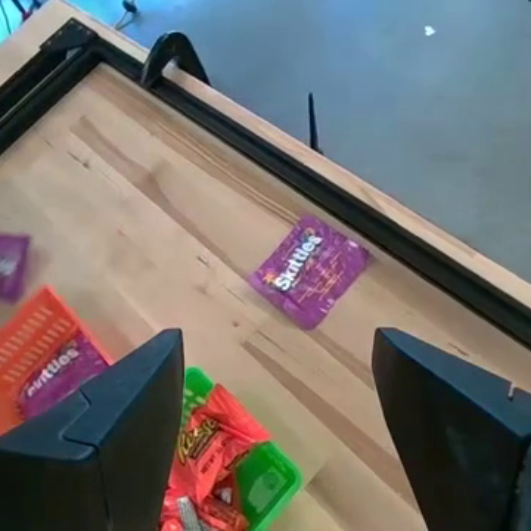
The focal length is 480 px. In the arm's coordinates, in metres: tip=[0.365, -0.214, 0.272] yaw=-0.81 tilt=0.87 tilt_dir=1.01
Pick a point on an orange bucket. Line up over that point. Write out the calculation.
Orange bucket: at (44, 325)
Spot straight below the gripper: (365, 461)
Error right in the image ≈ -0.267 m
Error up in the image ≈ 0.116 m
Image right, in the arm's axes = (cos(yaw), sin(yaw)) = (cos(-0.81), sin(-0.81)) = (0.689, -0.724)
Image up, in the arm's axes = (-sin(yaw), cos(yaw)) = (0.724, 0.689)
Move = error right × image right + error up × image up = -0.267 × (0.689, -0.724) + 0.116 × (0.724, 0.689) = (-0.100, 0.273) m
Goal = tip + move = (0.365, -0.214) + (-0.100, 0.273) = (0.265, 0.059) m
Length of the move = √((-0.100)² + 0.273²) = 0.291 m
Lined up to begin with (within 0.02 m)? 0.291 ≥ 0.02, so no
